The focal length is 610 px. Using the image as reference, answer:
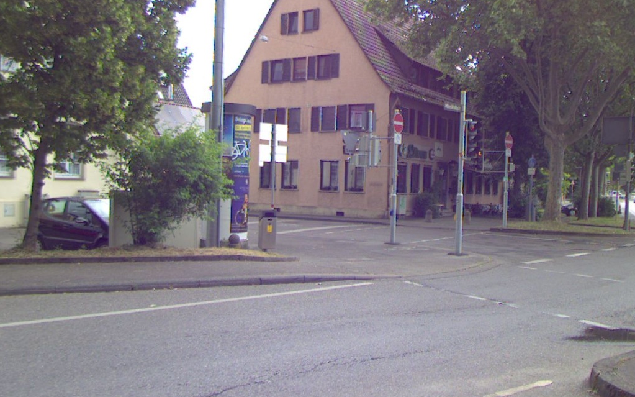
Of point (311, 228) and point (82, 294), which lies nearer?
point (82, 294)

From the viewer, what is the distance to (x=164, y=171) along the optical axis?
12013 mm

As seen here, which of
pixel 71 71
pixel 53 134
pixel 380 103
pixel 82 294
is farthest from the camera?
pixel 380 103

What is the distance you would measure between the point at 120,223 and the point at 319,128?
21772mm

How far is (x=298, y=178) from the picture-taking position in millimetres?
35110

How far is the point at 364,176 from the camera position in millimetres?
32647

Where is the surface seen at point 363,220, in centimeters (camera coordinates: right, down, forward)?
(208, 96, 2770)

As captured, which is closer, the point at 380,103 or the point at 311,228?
the point at 311,228

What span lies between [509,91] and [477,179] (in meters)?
9.67

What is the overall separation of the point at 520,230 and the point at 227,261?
54.3 feet

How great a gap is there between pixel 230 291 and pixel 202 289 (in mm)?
403

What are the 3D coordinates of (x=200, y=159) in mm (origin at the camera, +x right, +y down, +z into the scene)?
(-2360, -752, 12408)

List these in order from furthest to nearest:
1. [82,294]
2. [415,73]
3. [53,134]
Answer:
1. [415,73]
2. [53,134]
3. [82,294]

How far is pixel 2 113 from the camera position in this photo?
10.9 meters

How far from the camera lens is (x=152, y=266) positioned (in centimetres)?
970

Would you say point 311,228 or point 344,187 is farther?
point 344,187

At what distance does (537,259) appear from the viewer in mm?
14293

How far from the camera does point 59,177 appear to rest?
78.7 ft

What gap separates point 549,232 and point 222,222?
1322cm

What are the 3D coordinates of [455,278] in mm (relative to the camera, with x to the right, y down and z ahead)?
(2441, 1351, 10781)

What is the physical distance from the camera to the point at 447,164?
3889cm

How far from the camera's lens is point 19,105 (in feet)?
31.7

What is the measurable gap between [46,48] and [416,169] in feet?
84.6
